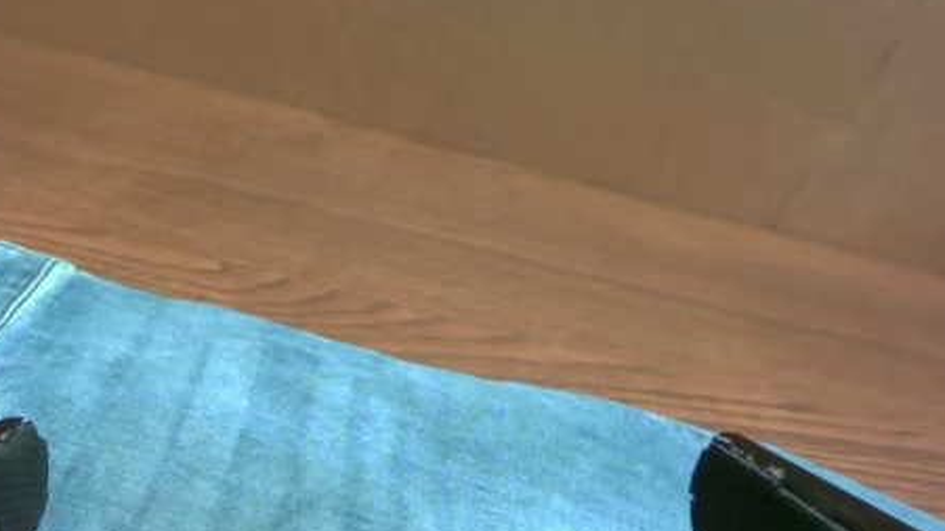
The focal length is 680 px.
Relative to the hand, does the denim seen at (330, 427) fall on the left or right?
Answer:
Left
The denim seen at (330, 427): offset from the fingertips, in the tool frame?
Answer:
Left by 18 mm, then down by 124 mm, then forward by 139 mm
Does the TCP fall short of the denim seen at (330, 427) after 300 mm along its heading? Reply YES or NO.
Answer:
NO
